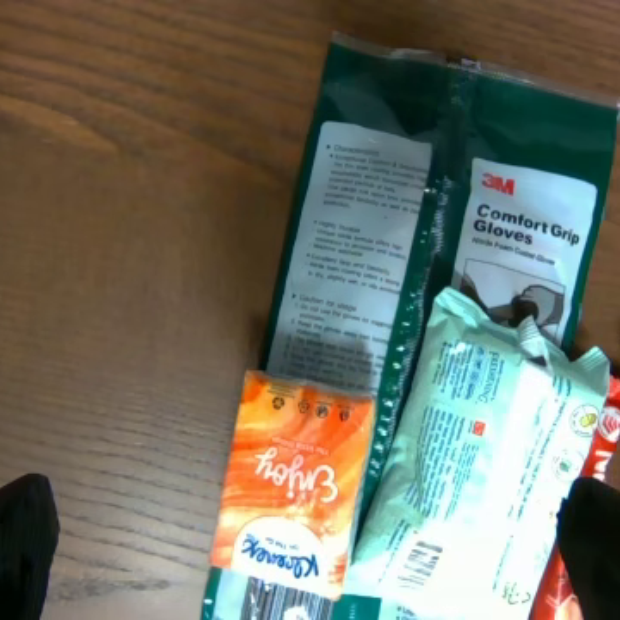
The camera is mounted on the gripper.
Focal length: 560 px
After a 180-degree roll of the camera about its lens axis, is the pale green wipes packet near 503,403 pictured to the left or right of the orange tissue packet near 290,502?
Left.
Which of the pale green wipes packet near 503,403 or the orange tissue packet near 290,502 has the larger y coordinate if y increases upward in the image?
The pale green wipes packet.
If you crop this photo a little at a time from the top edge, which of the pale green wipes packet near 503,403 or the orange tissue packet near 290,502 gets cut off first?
The pale green wipes packet.
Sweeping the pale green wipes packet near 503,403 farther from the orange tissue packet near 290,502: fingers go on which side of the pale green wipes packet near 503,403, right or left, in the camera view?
Left.
